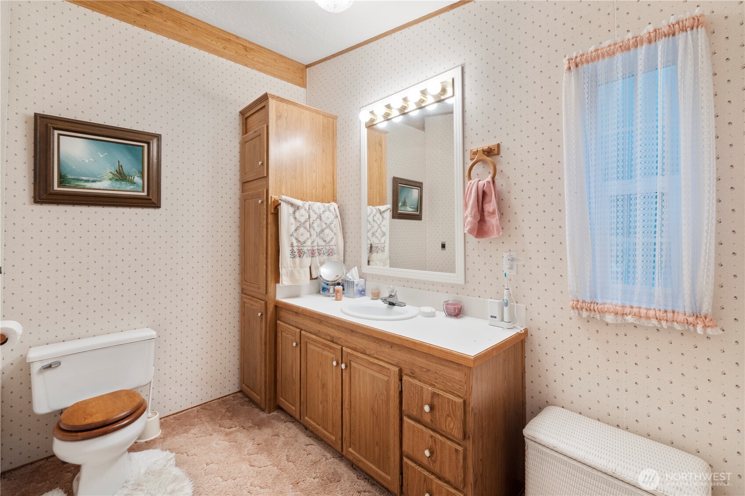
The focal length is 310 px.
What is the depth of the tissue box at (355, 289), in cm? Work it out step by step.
Opposite edges: (343, 288), (365, 288)
Real size across the line of sight ≈ 16.9 cm
Size in the image = 365 − 343 = 22 px
Depth = focal length × real size / size in the image = 310 × 16.9 / 22 = 238.1 cm
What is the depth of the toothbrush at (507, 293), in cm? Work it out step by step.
Opposite edges: (506, 273), (506, 322)
Real size across the line of sight ≈ 24.7 cm
Size in the image = 322 − 273 = 49 px
Depth = focal length × real size / size in the image = 310 × 24.7 / 49 = 156.3 cm
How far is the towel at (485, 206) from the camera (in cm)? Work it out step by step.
Opposite edges: (476, 178), (483, 238)
Real size across the line of sight ≈ 32.2 cm
Size in the image = √((483 − 476)² + (238 − 178)²) = 60 px
Depth = focal length × real size / size in the image = 310 × 32.2 / 60 = 166.4 cm
